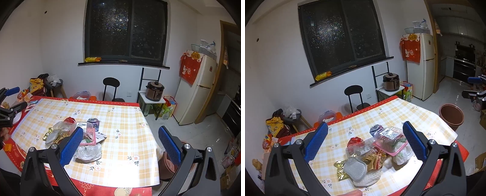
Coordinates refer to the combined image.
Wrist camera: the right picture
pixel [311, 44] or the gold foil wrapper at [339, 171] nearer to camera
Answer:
The gold foil wrapper at [339, 171].
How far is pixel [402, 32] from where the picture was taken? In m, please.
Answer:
1.588 m.
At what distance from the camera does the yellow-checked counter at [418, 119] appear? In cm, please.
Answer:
53.8 cm.
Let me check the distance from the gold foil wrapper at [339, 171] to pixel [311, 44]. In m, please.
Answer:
1.534 m.
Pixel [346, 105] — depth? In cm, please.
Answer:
160.2 cm.
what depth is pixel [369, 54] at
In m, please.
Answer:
1.629 m.
